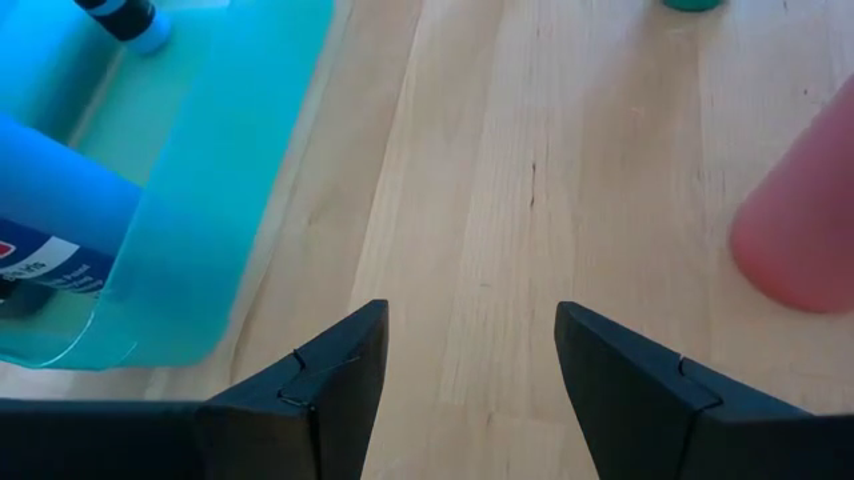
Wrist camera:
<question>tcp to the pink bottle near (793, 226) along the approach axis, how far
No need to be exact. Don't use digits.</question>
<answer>two centimetres</answer>
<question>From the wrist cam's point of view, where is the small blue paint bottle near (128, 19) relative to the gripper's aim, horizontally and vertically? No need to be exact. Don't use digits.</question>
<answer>left twenty-one centimetres / up ten centimetres</answer>
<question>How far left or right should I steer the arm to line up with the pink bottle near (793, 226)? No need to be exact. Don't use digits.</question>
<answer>right nine centimetres</answer>
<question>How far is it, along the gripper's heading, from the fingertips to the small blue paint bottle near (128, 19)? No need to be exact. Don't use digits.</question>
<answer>twenty-one centimetres</answer>
